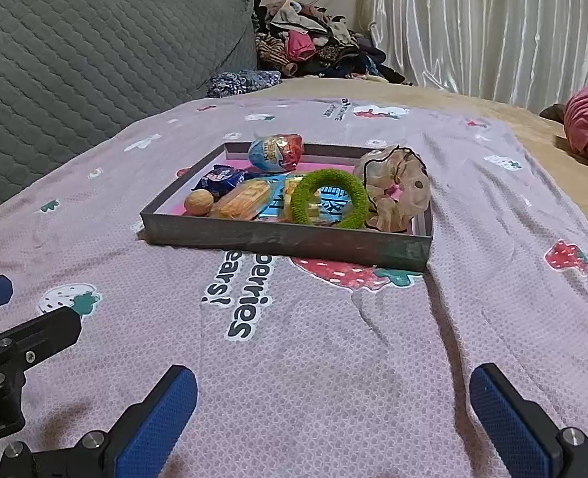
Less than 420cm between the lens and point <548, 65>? yep
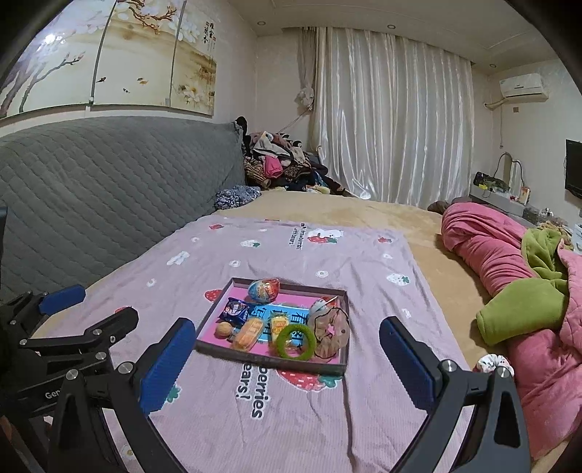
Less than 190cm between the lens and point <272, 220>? yep
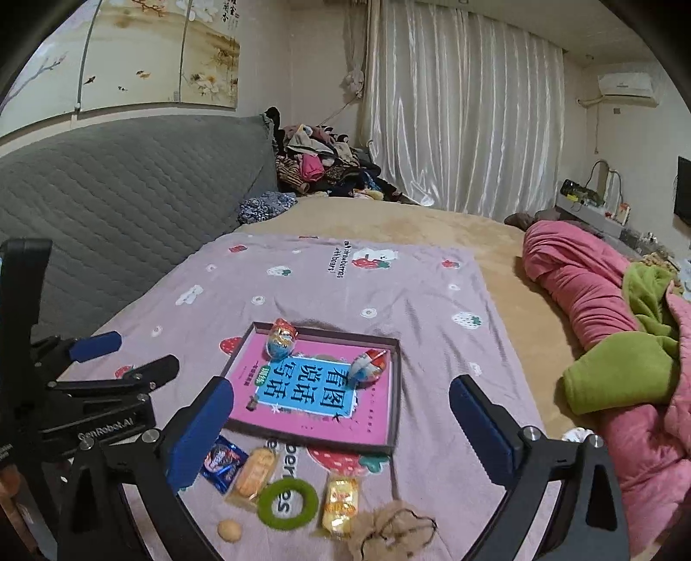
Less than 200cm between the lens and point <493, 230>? yep
